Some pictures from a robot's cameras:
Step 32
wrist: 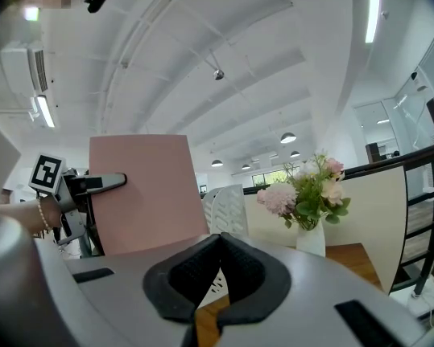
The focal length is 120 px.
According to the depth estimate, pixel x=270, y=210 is 0.21 m from the camera.
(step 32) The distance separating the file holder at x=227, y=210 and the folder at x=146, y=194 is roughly 0.20 m.
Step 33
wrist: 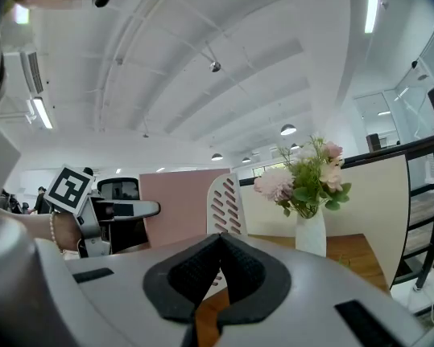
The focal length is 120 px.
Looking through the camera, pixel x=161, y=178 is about 0.23 m away.
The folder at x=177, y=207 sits 0.24 m from the camera.
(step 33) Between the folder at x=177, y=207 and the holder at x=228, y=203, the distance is 0.13 m.
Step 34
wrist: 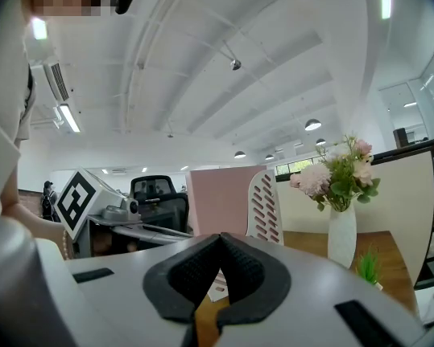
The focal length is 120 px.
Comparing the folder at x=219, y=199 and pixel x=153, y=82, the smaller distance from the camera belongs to the folder at x=219, y=199.
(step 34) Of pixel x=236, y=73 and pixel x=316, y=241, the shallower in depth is pixel x=316, y=241.
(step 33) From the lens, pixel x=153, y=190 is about 0.22 m away.
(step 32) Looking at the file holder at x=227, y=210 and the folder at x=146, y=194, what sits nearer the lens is the folder.
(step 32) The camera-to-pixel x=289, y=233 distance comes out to 0.44 m.
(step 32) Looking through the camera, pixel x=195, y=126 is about 4.18 m away.
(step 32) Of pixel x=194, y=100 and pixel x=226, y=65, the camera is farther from pixel x=194, y=100.
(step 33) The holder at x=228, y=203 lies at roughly 0.31 m from the camera.
